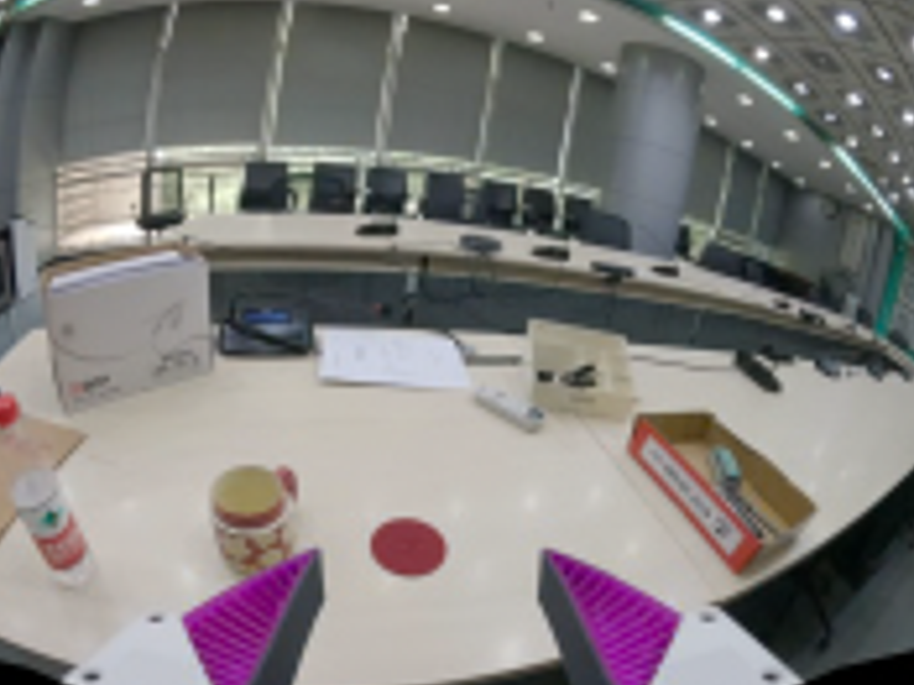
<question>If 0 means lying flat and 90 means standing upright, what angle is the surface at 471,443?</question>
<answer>~0°</answer>
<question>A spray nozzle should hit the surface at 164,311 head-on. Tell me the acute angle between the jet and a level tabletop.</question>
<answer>~0°</answer>
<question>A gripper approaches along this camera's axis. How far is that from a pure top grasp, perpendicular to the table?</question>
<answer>~68°</answer>
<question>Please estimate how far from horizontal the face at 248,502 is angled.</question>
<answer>~3°</answer>
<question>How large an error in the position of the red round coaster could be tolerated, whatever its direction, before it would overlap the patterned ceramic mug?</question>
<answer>~9.6 cm</answer>
